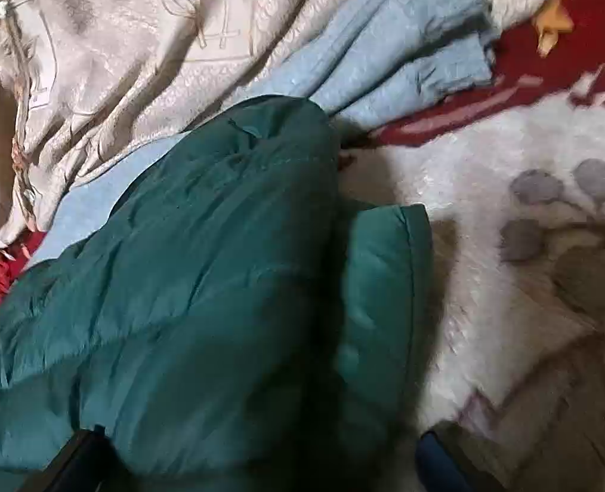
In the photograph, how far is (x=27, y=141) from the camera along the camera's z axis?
1.243 feet

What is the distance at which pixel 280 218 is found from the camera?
10.5 centimetres

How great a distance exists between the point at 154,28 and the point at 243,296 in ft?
1.15

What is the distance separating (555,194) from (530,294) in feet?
0.17

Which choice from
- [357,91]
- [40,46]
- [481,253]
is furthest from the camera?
[40,46]

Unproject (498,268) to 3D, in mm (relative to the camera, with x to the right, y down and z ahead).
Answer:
(75, 5, 126)

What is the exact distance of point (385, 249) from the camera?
106 mm

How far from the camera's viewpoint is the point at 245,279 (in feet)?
0.31

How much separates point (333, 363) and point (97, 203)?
1.297ft

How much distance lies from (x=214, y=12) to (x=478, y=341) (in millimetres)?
338

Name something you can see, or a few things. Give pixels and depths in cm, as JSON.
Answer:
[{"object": "green puffer jacket", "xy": [193, 311], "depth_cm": 9.7}]

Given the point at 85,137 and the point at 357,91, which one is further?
the point at 85,137

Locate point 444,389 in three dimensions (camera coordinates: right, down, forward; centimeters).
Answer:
(4.9, 4.6, 11.1)

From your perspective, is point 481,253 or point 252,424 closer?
point 252,424

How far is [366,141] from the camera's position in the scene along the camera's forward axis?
0.733 ft

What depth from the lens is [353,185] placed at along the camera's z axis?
19.9 cm

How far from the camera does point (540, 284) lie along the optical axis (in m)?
0.11

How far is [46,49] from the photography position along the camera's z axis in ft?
1.15
